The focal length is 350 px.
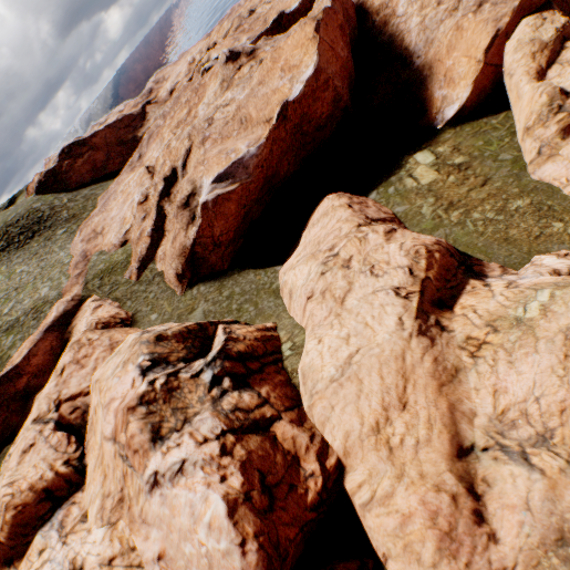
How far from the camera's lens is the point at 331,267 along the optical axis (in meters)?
21.4

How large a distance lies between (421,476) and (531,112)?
24.3 metres

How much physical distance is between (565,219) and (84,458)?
102 ft

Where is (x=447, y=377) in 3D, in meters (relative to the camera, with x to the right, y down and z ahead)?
(7.08, 4.07, 15.10)

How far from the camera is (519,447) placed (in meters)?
12.3

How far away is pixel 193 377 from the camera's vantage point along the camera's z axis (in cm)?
1734

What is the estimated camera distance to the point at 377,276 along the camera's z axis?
18929 millimetres

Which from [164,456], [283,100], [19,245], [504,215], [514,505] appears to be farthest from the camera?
[19,245]

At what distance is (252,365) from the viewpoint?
18.8 meters

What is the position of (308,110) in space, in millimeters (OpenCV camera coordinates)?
(2112, -15608, 32597)

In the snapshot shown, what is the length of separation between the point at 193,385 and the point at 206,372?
877 millimetres

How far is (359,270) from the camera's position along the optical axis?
2023 centimetres

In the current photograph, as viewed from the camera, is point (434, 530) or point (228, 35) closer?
point (434, 530)

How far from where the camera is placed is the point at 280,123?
31075mm

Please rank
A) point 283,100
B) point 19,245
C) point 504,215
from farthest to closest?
point 19,245 > point 283,100 > point 504,215

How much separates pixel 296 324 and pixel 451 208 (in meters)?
13.4

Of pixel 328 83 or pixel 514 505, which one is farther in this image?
pixel 328 83

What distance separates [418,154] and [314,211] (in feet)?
33.1

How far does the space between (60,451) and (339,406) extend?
17.6 meters

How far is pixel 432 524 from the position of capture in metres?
12.3

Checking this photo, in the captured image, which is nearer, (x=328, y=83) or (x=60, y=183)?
(x=328, y=83)

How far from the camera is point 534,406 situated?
1257cm

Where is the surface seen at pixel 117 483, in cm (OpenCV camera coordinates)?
(-846, 1007, 1760)
